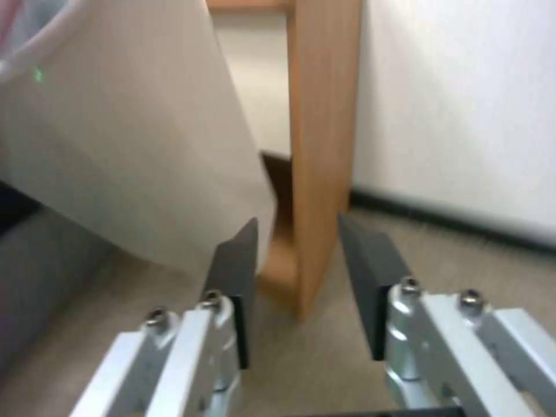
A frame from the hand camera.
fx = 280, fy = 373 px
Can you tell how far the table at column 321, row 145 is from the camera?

48.7cm.

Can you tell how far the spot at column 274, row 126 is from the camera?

41.0cm.

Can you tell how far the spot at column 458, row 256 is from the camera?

66.1cm.

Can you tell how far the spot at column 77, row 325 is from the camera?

61.2cm.

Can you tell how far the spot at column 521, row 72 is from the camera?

51.9cm.

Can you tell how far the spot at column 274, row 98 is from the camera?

38.8cm.

